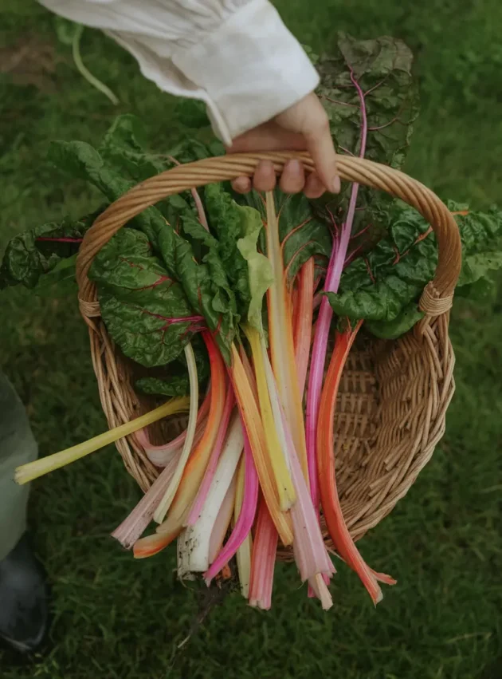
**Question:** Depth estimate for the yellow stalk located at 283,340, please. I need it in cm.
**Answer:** Roughly 82 cm.

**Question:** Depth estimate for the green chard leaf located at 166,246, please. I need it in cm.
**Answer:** Roughly 79 cm.

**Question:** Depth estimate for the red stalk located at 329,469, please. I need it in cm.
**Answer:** Roughly 80 cm.

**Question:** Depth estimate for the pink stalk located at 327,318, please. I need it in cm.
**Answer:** Roughly 84 cm.

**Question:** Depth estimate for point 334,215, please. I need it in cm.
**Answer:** Roughly 85 cm.

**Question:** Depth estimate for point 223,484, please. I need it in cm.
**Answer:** Roughly 80 cm.

